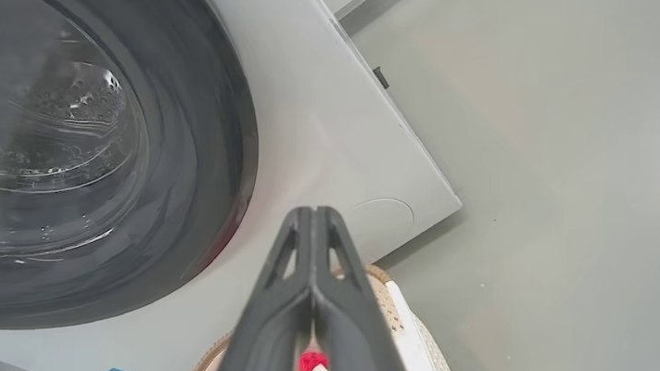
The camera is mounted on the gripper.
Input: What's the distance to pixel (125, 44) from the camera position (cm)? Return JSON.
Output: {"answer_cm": 37.5}
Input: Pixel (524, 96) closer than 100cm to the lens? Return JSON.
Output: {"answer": true}
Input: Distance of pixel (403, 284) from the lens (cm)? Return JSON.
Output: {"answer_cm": 61.9}
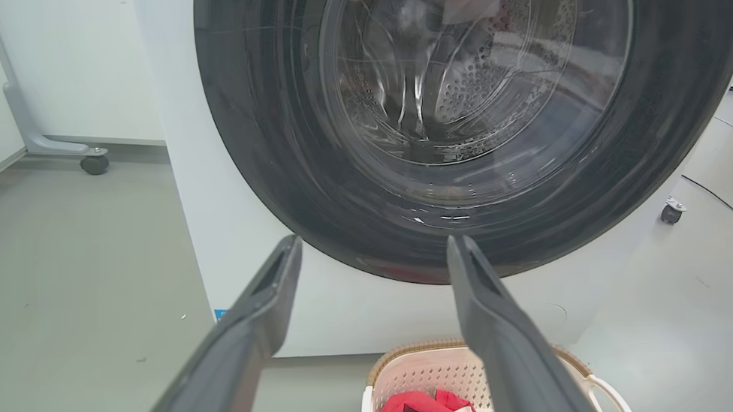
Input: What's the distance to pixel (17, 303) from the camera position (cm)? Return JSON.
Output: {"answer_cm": 66.3}
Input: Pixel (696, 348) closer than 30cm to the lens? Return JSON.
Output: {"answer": false}
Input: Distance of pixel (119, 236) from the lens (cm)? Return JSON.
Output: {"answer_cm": 85.4}
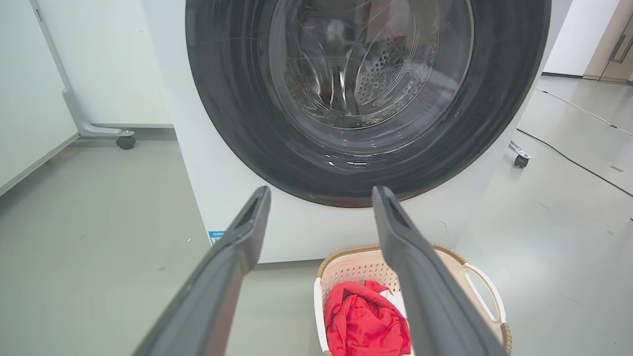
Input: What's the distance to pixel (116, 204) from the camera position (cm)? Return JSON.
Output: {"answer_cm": 80.9}
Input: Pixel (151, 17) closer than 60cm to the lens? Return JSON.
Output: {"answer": true}
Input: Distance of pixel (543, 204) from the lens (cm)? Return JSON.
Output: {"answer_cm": 93.7}
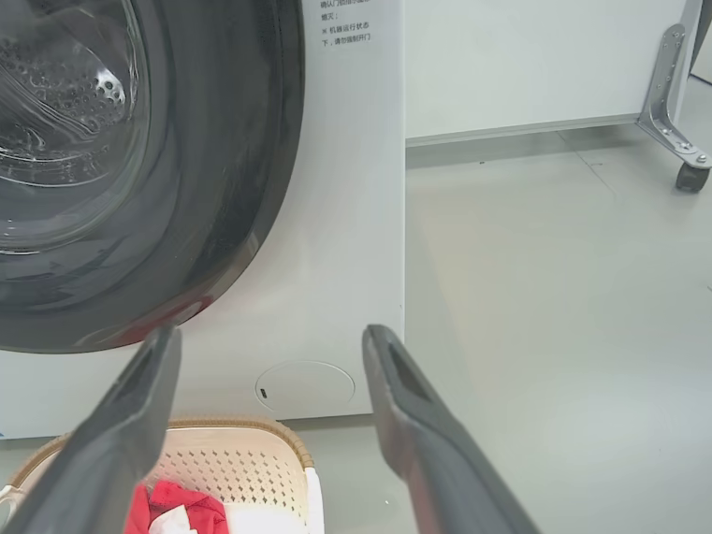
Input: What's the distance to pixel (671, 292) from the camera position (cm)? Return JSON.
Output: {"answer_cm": 71.7}
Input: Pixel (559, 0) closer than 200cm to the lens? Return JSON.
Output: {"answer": true}
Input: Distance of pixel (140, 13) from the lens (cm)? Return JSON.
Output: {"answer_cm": 27.6}
